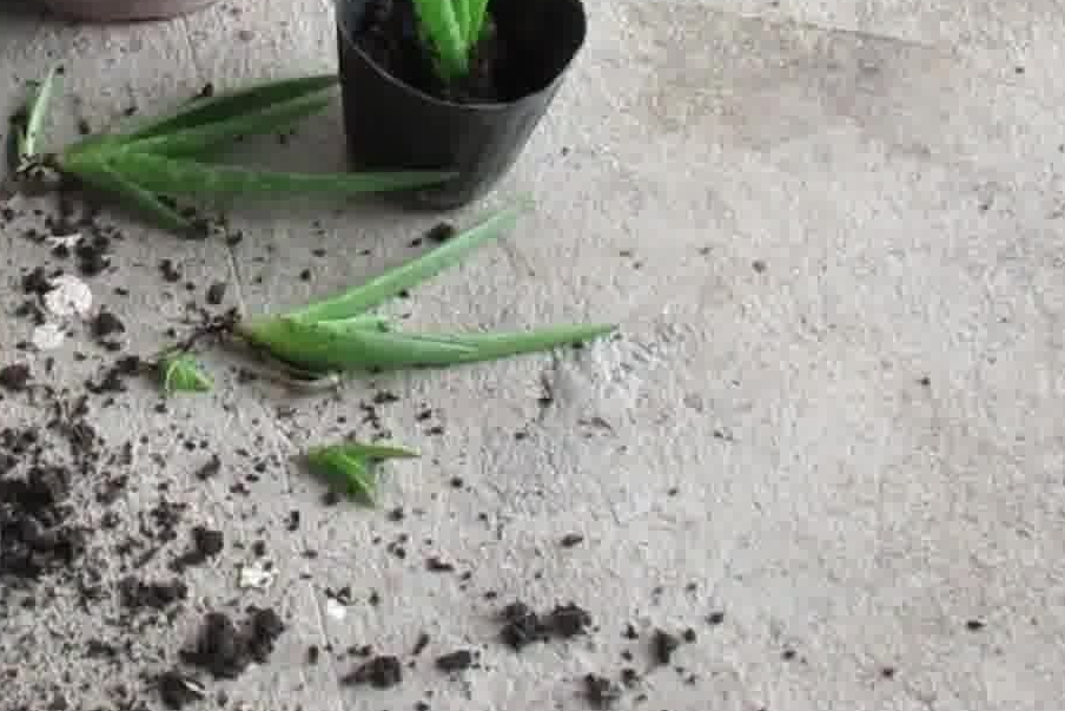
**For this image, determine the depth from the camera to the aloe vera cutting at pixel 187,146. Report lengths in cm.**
91.5 cm

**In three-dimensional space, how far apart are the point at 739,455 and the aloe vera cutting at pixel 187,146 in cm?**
20.8 cm

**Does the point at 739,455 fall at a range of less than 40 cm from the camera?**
No

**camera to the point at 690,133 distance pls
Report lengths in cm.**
94.1 cm

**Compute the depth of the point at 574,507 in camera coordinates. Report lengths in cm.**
84.7 cm

